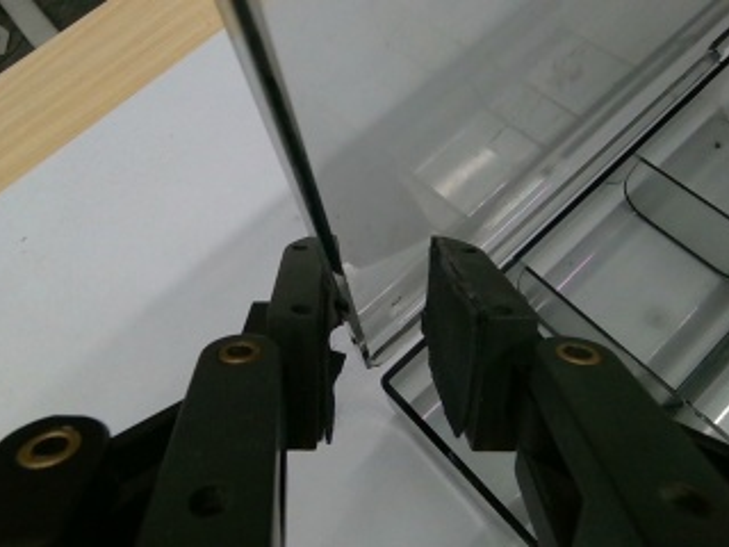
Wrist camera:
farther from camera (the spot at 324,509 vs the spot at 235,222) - The spot at 235,222
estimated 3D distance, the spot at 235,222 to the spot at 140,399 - 7.8 cm
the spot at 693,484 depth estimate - 5.1 cm
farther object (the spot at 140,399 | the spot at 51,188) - The spot at 51,188
